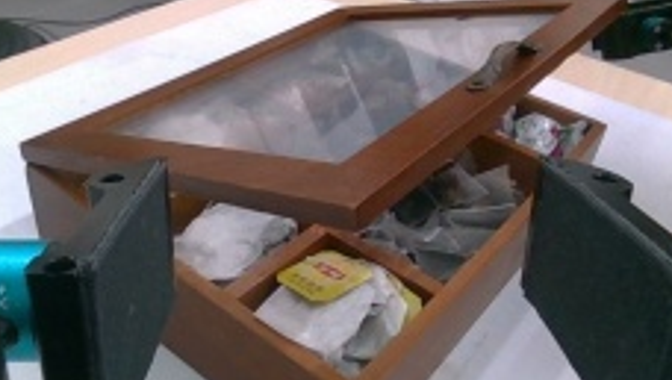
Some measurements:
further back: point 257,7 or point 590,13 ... Point 257,7.
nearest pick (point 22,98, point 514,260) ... Point 514,260.
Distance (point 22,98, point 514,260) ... 343 mm.
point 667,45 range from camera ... 333 mm.
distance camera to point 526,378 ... 291 mm.
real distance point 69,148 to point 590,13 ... 267 mm.
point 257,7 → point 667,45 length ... 385 mm.
